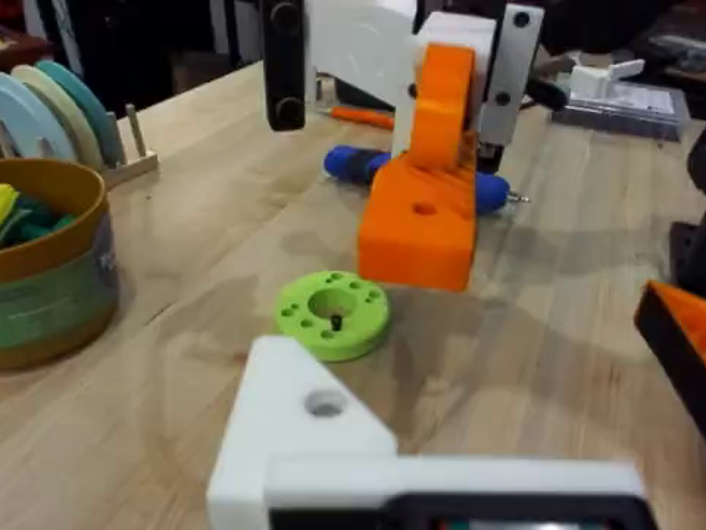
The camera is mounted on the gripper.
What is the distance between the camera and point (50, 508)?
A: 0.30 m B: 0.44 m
A: 0.30 m
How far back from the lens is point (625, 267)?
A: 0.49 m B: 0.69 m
A: 0.49 m
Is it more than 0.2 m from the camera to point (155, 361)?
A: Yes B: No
A: Yes
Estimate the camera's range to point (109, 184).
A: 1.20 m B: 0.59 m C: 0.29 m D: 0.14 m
B: 0.59 m
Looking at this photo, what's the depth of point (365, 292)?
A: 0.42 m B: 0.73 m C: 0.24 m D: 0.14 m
A: 0.42 m
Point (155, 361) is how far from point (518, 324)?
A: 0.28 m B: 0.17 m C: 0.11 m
A: 0.28 m
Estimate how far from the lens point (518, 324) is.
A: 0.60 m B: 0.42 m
B: 0.42 m
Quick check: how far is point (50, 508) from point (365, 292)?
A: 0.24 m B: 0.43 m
A: 0.24 m
